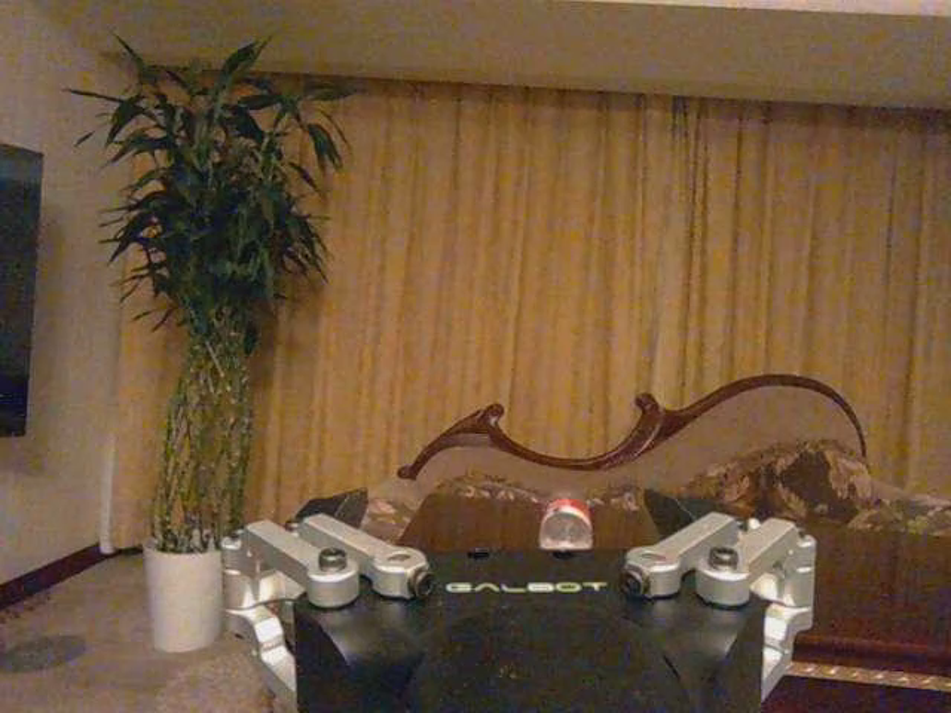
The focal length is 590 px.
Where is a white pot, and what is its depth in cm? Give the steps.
Location: (183, 583)
Edge pixels: (183, 554), (183, 651)
Size in the image = 651 - 554 = 97 px
Actual size ~ 33.9 cm
Depth = focal length * actual size / size in the image = 590 * 33.9 / 97 = 206.2 cm
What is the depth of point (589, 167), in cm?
266.6
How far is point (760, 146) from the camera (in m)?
2.657
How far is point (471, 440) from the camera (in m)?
2.142
